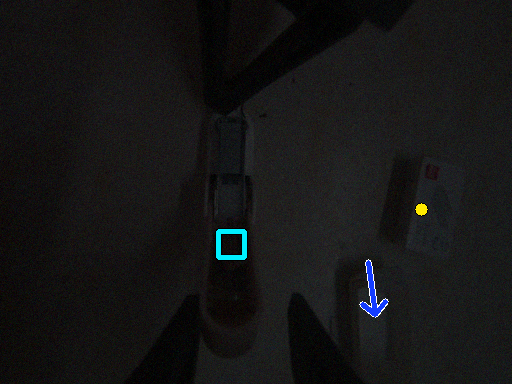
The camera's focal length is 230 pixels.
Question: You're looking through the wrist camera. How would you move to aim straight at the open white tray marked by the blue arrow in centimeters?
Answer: Right by 8.8 centimeters; down by 5.6 centimeters

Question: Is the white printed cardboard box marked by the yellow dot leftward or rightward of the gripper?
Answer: Right

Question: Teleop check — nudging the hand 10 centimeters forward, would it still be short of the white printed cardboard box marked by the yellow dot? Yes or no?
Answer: No

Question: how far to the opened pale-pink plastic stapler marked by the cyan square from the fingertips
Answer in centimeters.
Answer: 2.8 centimeters

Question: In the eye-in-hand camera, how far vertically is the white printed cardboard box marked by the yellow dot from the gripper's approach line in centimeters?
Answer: Up by 0.9 centimeters

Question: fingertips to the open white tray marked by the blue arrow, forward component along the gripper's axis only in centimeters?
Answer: 3.6 centimeters

